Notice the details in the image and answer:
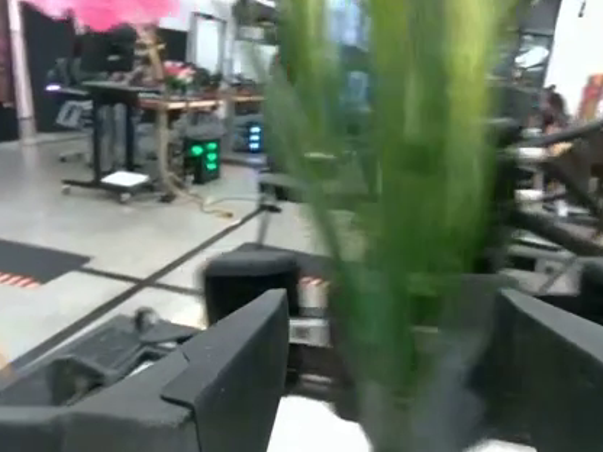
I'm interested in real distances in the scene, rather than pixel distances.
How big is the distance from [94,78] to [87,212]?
1.14m

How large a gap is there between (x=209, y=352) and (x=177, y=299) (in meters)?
2.81

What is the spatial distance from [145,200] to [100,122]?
784 mm

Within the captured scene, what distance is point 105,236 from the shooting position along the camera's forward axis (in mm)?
3556

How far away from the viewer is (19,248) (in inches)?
128.52

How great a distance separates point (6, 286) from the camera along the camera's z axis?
9.118 feet

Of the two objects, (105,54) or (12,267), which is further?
(105,54)

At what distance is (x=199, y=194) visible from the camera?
4.80 m

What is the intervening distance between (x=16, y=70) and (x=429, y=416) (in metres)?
6.41

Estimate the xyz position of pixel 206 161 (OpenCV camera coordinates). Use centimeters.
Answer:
(-99.2, -68.4, 514.1)

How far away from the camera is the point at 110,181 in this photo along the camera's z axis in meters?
4.45

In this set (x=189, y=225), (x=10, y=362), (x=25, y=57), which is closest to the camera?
(x=10, y=362)

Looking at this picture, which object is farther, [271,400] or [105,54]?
[105,54]

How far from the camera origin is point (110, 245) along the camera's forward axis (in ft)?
11.21

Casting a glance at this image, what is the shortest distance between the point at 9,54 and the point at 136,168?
2.05 metres

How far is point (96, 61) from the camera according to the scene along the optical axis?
4.17 m

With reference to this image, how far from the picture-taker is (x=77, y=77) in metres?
4.23

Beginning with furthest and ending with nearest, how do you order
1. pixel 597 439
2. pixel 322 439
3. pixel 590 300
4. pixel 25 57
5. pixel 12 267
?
pixel 25 57, pixel 12 267, pixel 322 439, pixel 590 300, pixel 597 439

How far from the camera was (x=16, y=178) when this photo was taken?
15.681ft

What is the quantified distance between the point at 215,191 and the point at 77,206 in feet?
4.26

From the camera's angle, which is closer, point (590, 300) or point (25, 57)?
point (590, 300)

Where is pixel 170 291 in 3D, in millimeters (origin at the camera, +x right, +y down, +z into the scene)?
(-766, 391, 2859)

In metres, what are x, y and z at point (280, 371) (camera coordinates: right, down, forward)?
(-0.004, 0.030, 0.097)
